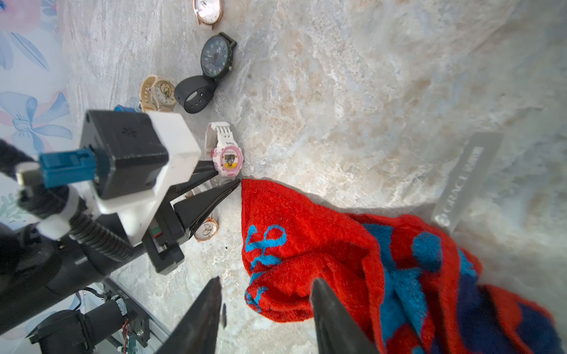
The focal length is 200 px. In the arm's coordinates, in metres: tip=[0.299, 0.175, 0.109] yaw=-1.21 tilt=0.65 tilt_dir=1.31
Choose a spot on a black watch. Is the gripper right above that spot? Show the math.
Black watch: at (216, 55)
Going straight down, the gripper lands at: (326, 231)
Gap right in the picture ≈ -0.119 m
Gap up in the picture ≈ 0.157 m
Picture right, in the arm's axes = (cos(yaw), sin(yaw)) = (cos(-1.21), sin(-1.21)) = (0.353, -0.936)
Picture up, in the arm's axes = (-sin(yaw), cos(yaw)) = (0.936, 0.353)
Move = gap right × picture right + gap up × picture up = -0.119 × (0.353, -0.936) + 0.157 × (0.936, 0.353) = (0.105, 0.167) m
New position = tip + move = (0.299, 0.175) + (0.105, 0.167) = (0.404, 0.342) m
Distance to move = √(0.105² + 0.167²) = 0.197 m
Lined up (within 0.02 m)? 0.197 ≥ 0.02, so no
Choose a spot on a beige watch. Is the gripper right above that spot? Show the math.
Beige watch: at (159, 91)
Going straight down, the gripper lands at: (326, 231)
Gap right in the picture ≈ -0.207 m
Gap up in the picture ≈ 0.132 m
Picture right, in the arm's axes = (cos(yaw), sin(yaw)) = (cos(-1.21), sin(-1.21)) = (0.353, -0.936)
Picture up, in the arm's axes = (-sin(yaw), cos(yaw)) = (0.936, 0.353)
Move = gap right × picture right + gap up × picture up = -0.207 × (0.353, -0.936) + 0.132 × (0.936, 0.353) = (0.050, 0.240) m
New position = tip + move = (0.299, 0.175) + (0.050, 0.240) = (0.349, 0.415) m
Distance to move = √(0.050² + 0.240²) = 0.245 m
Lined up (within 0.02 m)? 0.245 ≥ 0.02, so no
